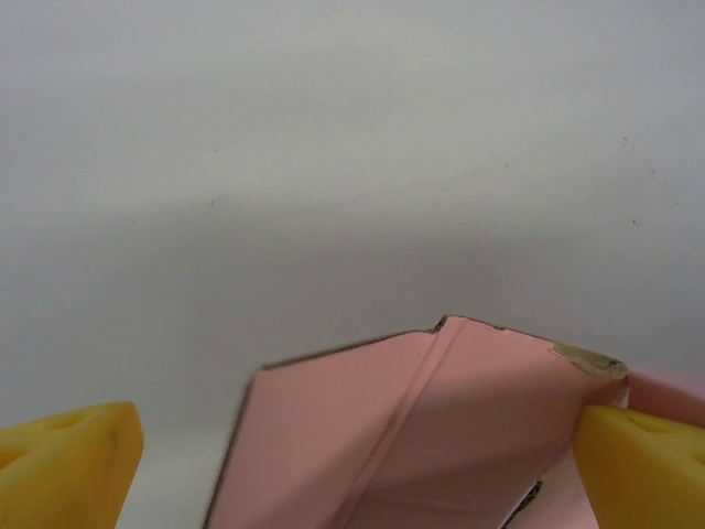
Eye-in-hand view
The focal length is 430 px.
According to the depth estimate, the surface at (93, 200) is 23 centimeters from the camera.
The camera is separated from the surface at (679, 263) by 29 centimeters.
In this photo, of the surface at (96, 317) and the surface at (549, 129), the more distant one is the surface at (549, 129).
